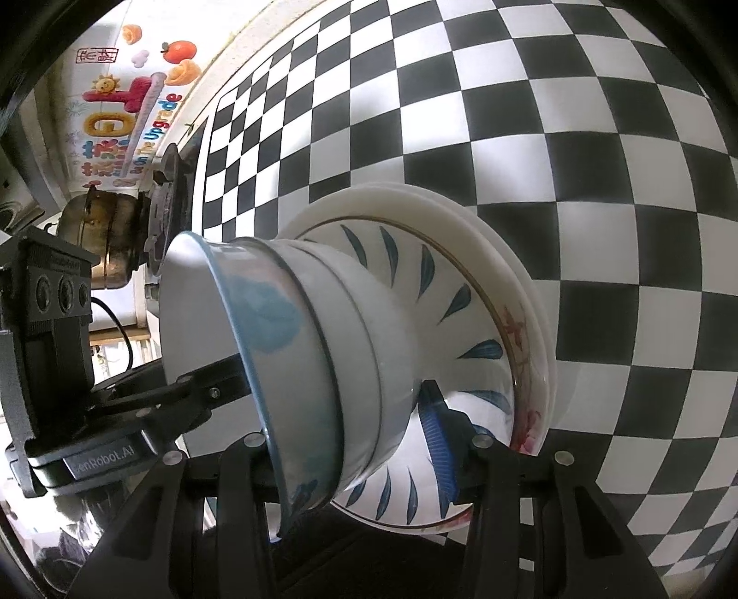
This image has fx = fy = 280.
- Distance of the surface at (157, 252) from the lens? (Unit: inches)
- About 17.4 inches from the camera.
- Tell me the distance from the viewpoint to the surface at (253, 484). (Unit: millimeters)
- Close to 61 millimeters.
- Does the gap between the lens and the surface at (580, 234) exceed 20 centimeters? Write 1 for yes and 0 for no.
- 0
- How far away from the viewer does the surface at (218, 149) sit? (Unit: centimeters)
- It's about 30.8 centimeters away.
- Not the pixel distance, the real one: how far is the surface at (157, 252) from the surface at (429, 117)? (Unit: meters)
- Roughly 0.542 meters in a straight line.
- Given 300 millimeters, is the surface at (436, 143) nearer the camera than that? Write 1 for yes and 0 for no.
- 1
